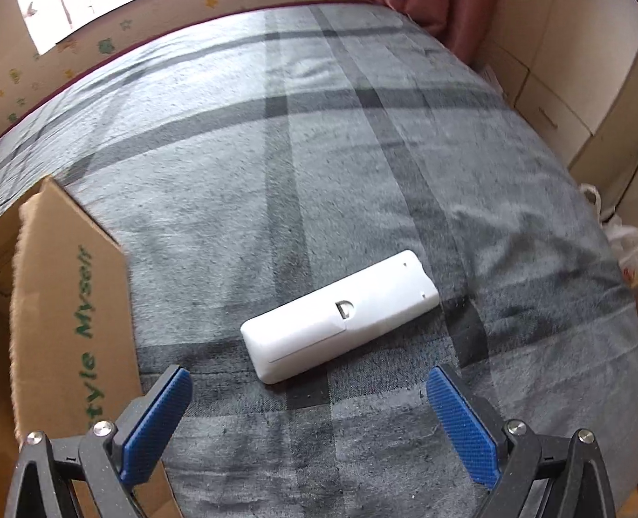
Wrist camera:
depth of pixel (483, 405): 75 mm
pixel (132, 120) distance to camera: 343 mm
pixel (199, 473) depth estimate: 140 mm
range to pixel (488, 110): 309 mm
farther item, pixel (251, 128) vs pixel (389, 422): pixel (251, 128)
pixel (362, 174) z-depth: 255 mm
